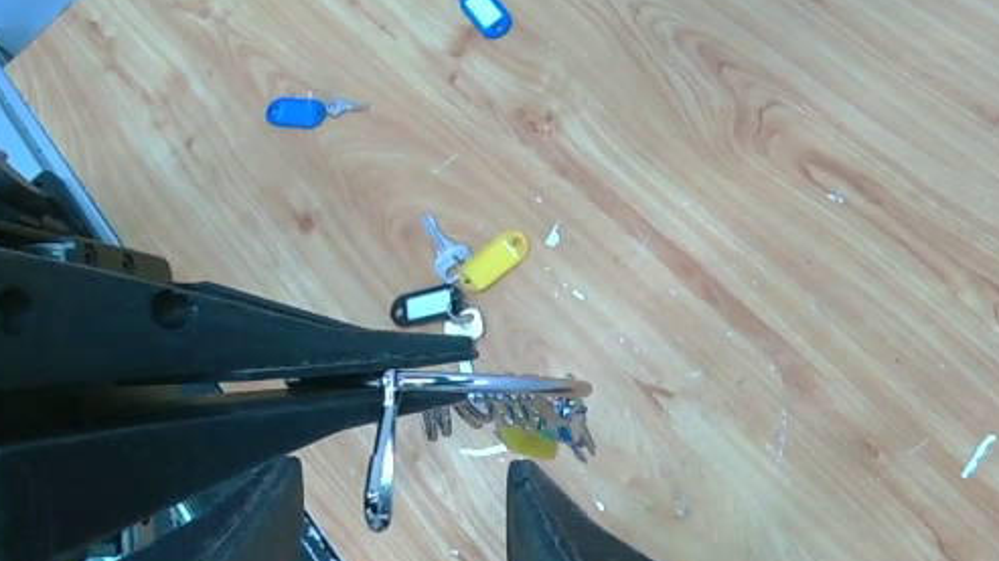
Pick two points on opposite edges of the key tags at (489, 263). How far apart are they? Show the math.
Real size ≈ 5.0 cm
Opposite edges: (462, 285), (526, 235)
Apparent size = √((526 - 462)² + (285 - 235)²) = 81 px
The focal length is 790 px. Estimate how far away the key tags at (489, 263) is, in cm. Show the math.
Distance from the camera = focal length × real size / apparent size = 790 × 5.0 / 81 = 48.8 cm
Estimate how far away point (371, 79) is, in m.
0.564
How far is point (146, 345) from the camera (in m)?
0.146
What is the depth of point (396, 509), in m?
0.472
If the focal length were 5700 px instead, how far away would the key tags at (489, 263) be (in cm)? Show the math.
Distance from the camera = focal length × real size / apparent size = 5700 × 5.0 / 81 = 351.9 cm
